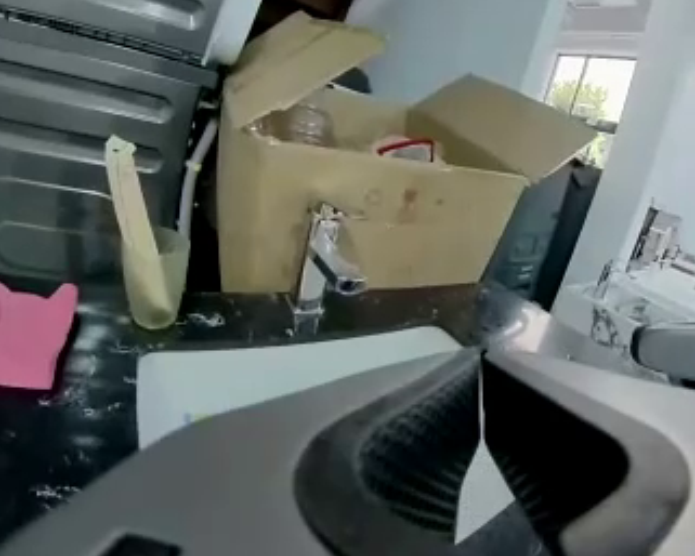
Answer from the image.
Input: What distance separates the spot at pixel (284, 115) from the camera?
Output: ~679 mm
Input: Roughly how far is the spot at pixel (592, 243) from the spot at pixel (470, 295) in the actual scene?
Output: ~1098 mm
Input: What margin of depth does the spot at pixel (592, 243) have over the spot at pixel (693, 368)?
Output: ~1181 mm
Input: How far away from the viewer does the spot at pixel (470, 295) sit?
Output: ~681 mm
